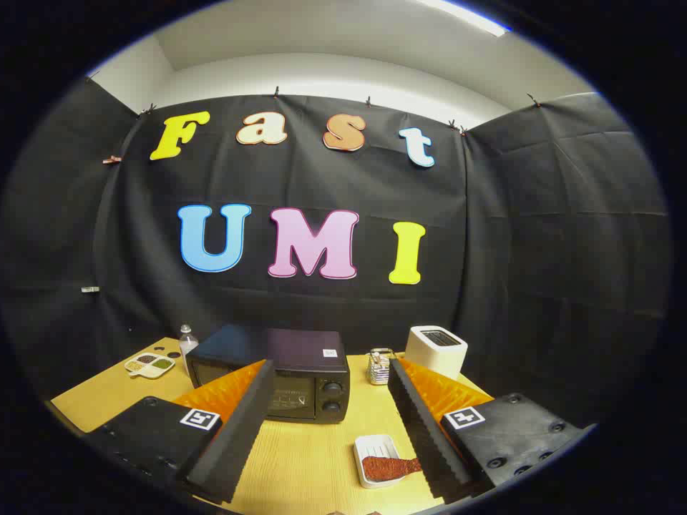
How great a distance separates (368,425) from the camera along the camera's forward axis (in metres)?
0.386

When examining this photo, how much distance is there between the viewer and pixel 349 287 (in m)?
0.963

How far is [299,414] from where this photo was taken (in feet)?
1.232

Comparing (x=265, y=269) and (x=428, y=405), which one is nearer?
(x=428, y=405)

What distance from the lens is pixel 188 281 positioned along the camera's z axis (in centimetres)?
81.6

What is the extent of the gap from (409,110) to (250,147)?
0.933 metres

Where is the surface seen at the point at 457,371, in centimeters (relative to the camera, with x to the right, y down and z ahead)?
(32.8, 36.2, 52.9)

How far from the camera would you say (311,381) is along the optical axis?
1.222 ft

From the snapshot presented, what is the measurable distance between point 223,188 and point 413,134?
100.1 cm

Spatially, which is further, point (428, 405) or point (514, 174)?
point (514, 174)

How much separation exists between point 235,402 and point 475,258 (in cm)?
122.3

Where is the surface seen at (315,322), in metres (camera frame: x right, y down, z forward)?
(-0.115, 0.305, 0.926)

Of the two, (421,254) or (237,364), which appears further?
(421,254)

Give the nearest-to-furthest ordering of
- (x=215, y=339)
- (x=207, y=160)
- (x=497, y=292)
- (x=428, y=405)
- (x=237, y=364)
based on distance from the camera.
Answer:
(x=428, y=405), (x=237, y=364), (x=215, y=339), (x=207, y=160), (x=497, y=292)

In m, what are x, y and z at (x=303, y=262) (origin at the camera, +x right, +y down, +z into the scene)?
(-0.161, 0.024, 0.929)

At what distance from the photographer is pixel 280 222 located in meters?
0.914

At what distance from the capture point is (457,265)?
3.567ft

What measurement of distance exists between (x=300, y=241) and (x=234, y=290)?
1.164 feet

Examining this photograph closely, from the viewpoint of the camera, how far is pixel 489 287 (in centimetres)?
101.4

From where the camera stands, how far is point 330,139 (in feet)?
3.195

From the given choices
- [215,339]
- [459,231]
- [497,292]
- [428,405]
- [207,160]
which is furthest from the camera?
[459,231]

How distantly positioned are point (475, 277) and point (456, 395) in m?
1.149

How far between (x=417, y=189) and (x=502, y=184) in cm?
47.3
